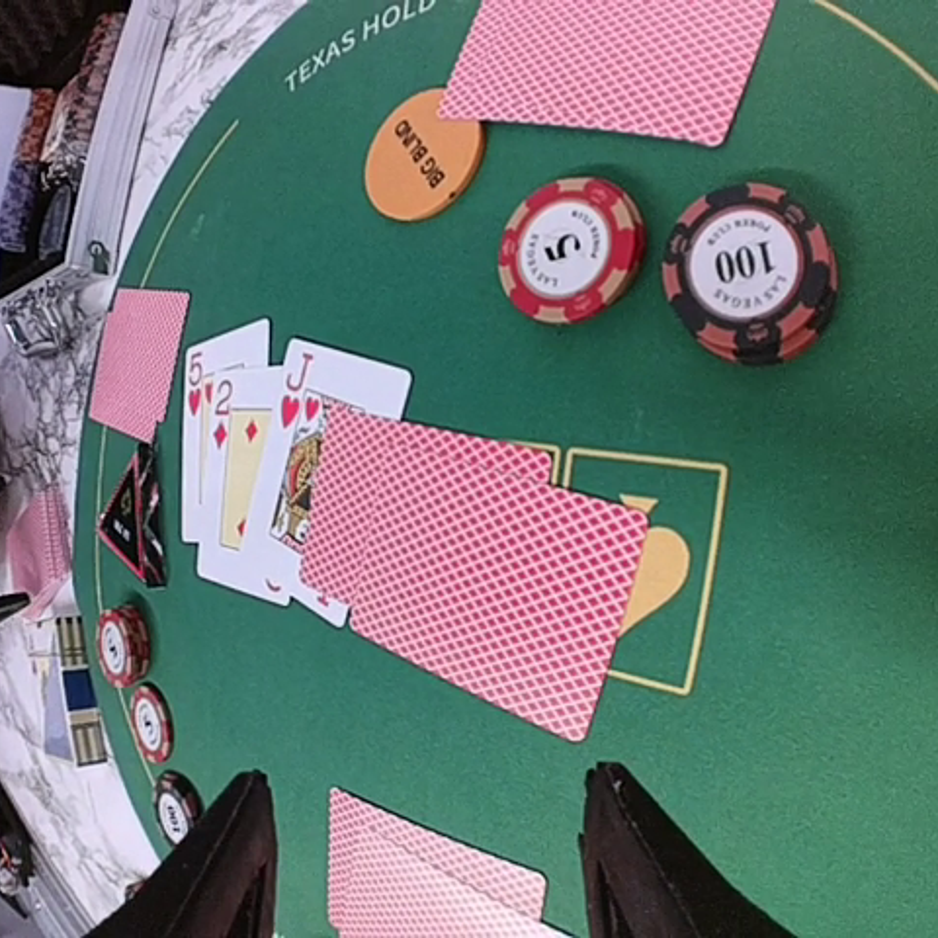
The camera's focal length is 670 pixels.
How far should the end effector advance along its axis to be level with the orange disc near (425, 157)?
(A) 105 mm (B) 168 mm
(B) 168 mm
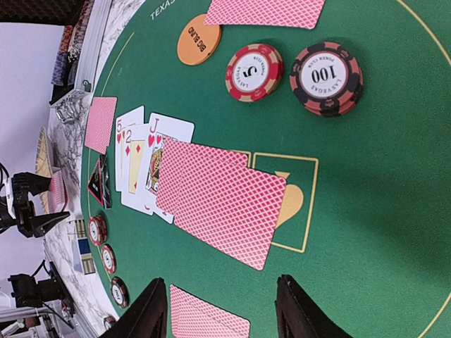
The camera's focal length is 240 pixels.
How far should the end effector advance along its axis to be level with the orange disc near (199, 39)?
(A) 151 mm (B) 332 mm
(A) 151 mm
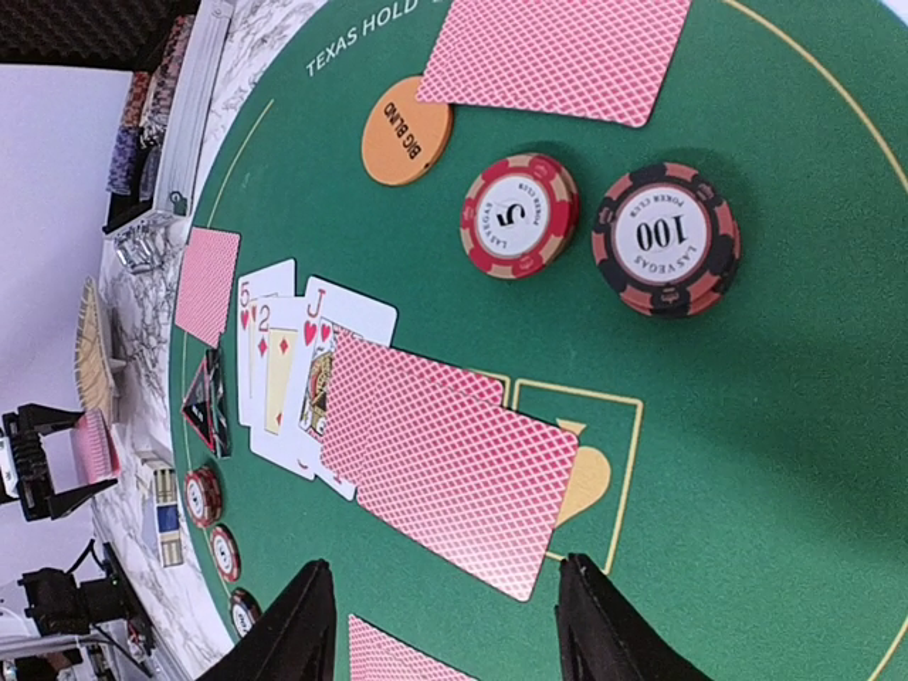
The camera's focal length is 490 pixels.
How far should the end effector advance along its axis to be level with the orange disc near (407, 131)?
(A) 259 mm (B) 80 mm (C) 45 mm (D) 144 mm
(D) 144 mm
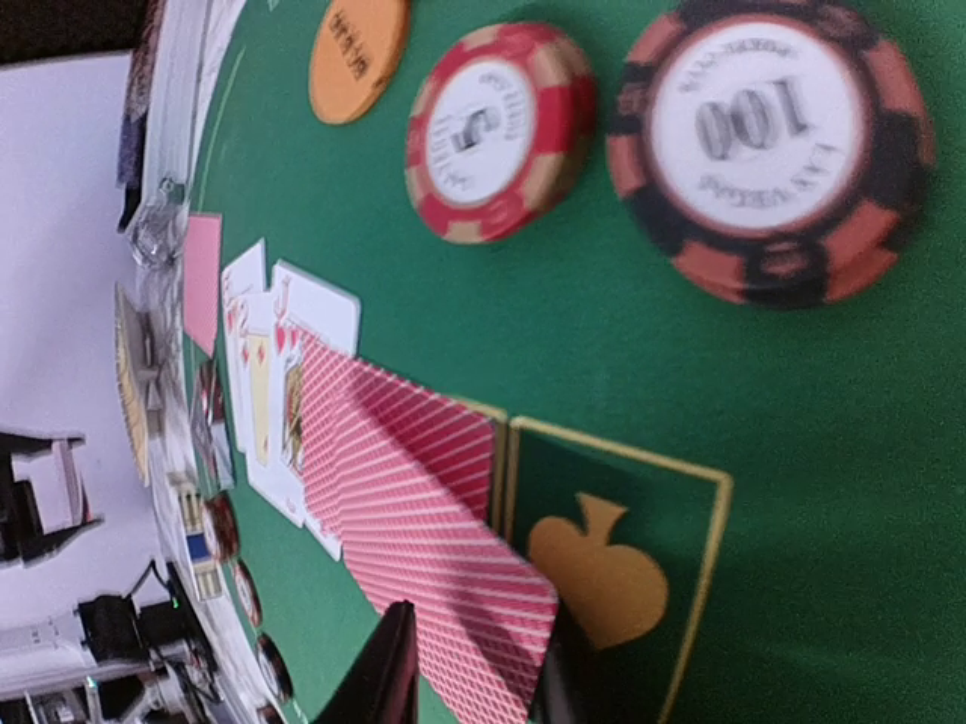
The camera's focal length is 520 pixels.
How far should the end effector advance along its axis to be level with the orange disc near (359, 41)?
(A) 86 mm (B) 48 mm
(A) 86 mm
